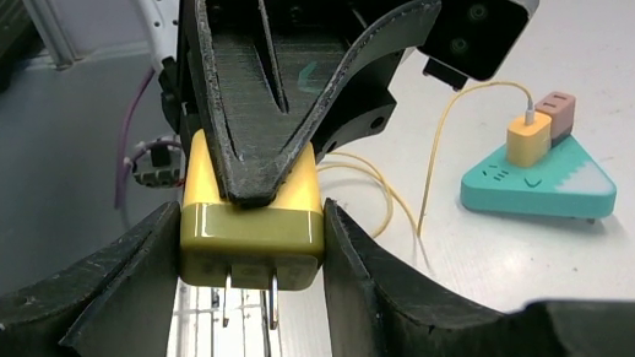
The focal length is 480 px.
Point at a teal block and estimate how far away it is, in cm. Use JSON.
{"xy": [565, 184], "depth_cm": 45.9}
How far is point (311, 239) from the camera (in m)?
0.13
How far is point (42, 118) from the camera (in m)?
0.70
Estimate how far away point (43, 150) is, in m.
0.65
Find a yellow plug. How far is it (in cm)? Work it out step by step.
Location: (526, 139)
Opposite edges: (506, 138), (549, 140)
Apparent span = √((549 - 506)² + (140 - 138)²) = 43 px
Real span ≈ 4.5 cm
Depth = focal length · real span / apparent span = 480 · 4.5 / 43 = 50.2 cm
